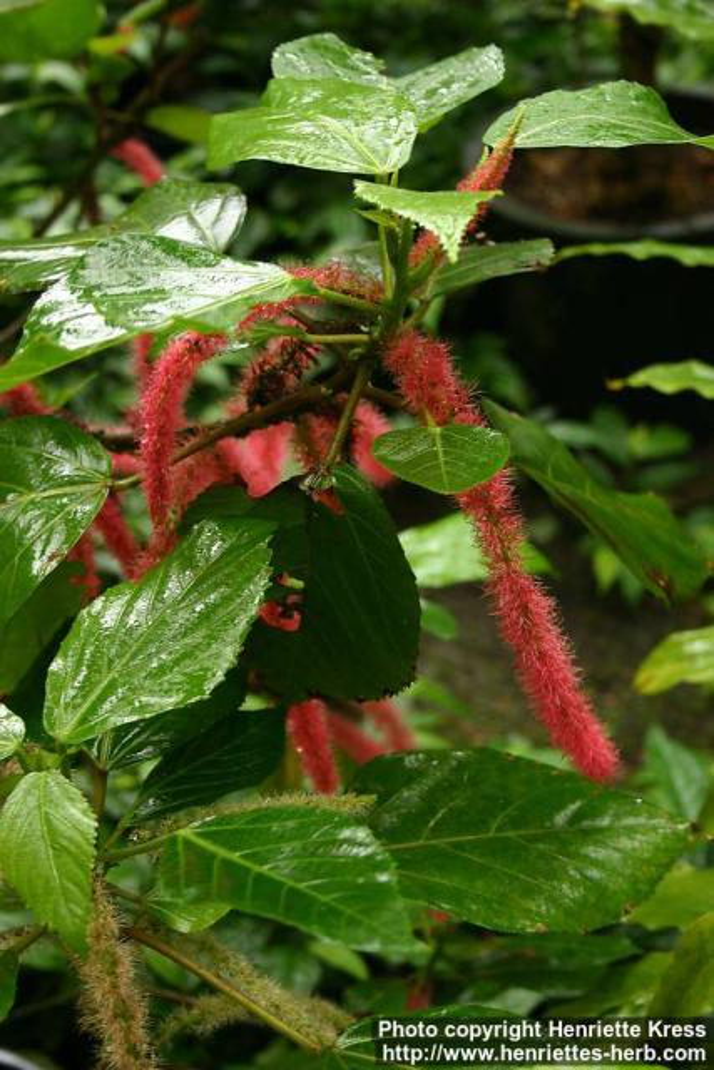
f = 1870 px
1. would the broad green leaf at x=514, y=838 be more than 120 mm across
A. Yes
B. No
B.
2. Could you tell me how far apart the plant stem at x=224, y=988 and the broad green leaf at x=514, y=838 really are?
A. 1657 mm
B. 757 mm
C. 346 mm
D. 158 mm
D.
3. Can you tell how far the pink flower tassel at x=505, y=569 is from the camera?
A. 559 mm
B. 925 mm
B.
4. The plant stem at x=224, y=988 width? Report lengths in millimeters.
6 mm
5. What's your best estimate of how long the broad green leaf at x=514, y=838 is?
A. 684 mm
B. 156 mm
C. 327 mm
B.
